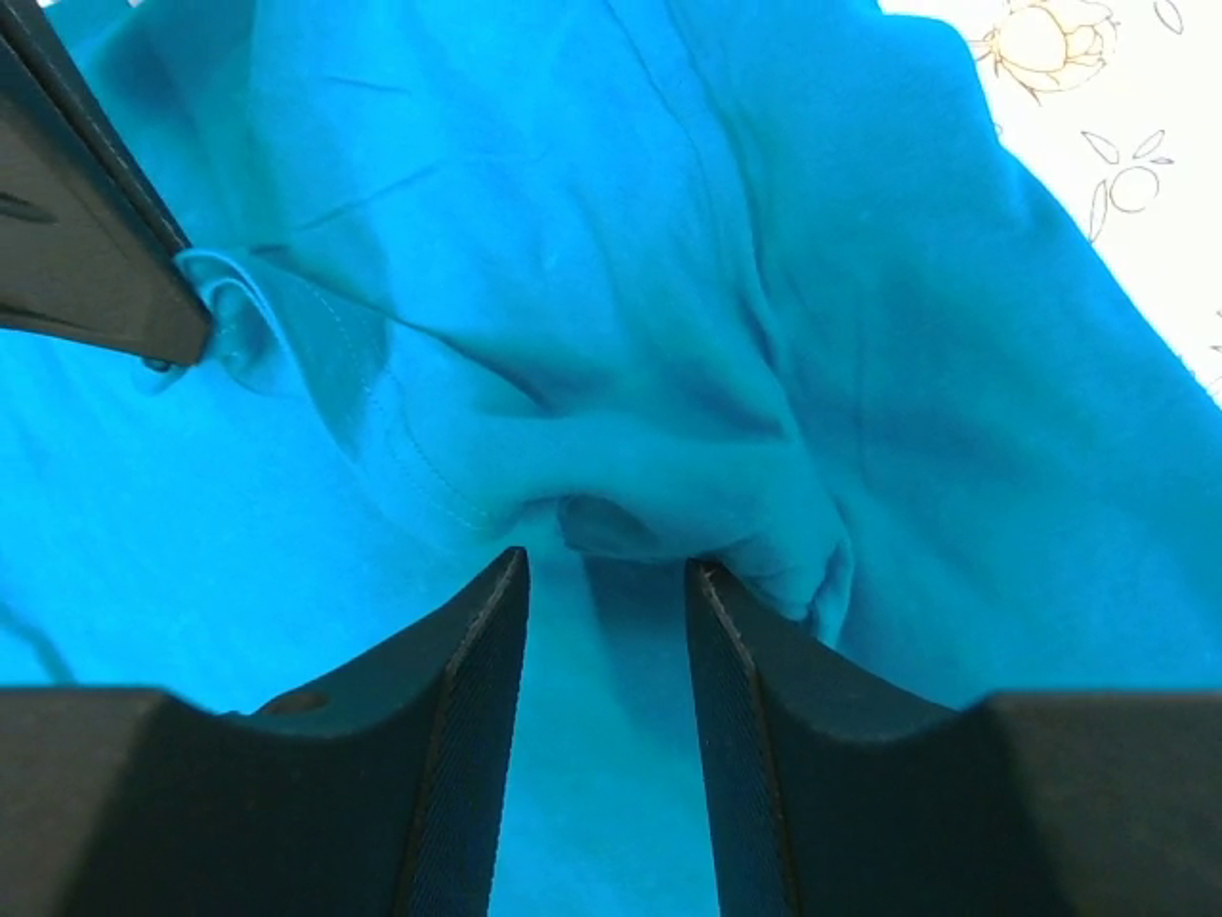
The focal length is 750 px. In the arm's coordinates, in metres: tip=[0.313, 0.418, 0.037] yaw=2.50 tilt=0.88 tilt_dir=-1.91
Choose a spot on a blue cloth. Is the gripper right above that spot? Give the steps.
Blue cloth: pixel (646, 285)
Spot straight below the gripper: (615, 558)
Offset right in the picture ≈ 0.008 m
Offset up in the picture ≈ 0.055 m
Picture right, in the arm's axes = (cos(yaw), sin(yaw)) = (cos(2.50), sin(2.50)) = (-0.801, 0.598)
Picture up, in the arm's axes = (-sin(yaw), cos(yaw)) = (-0.598, -0.801)
Move = offset right × picture right + offset up × picture up = 0.008 × (-0.801, 0.598) + 0.055 × (-0.598, -0.801) = (-0.039, -0.039) m
New position = tip + move = (0.313, 0.418) + (-0.039, -0.039) = (0.274, 0.379) m
Distance to move = √((-0.039)² + (-0.039)²) = 0.055 m
Lined up (within 0.02 m)? 0.055 ≥ 0.02, so no
